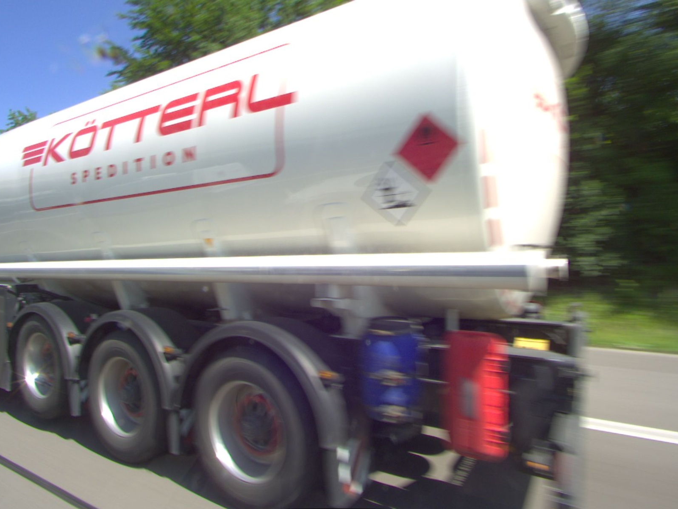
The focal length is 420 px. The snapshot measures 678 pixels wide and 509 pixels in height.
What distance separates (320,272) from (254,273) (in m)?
0.41

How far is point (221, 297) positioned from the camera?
10.8ft

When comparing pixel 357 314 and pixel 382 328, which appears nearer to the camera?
pixel 357 314

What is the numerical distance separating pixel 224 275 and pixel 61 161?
2.26m

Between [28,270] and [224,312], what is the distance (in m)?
2.21

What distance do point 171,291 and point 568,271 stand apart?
3.01 metres

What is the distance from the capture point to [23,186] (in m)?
4.14

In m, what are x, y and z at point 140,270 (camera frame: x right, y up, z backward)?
(-1.49, -0.12, -3.10)

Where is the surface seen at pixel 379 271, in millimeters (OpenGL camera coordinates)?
(244, -97, -2501)

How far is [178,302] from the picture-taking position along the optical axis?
352 centimetres

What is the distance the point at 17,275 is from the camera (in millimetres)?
4163

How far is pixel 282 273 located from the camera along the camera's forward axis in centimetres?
235

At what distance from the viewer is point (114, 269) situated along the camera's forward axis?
328cm

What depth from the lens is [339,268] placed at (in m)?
2.15

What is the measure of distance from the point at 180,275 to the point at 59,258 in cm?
201

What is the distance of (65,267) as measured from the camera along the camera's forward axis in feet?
12.1

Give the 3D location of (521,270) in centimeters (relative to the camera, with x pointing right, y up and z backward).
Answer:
(74, -7, -171)

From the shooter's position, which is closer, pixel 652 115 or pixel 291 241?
pixel 652 115

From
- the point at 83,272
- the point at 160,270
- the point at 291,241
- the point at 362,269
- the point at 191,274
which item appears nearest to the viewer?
the point at 362,269

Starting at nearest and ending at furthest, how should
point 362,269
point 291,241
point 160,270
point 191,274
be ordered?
1. point 362,269
2. point 291,241
3. point 191,274
4. point 160,270

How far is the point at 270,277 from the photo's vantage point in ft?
8.05

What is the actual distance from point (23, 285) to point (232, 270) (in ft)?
9.81
